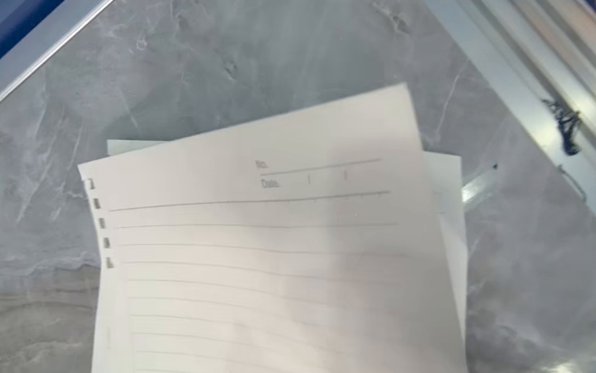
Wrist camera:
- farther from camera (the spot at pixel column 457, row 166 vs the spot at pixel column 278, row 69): The spot at pixel column 278, row 69
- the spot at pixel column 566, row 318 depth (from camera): 159 millimeters
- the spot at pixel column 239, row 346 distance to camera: 189 millimeters
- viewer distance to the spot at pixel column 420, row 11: 187 millimeters
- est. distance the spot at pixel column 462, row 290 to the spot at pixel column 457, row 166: 50 millimeters
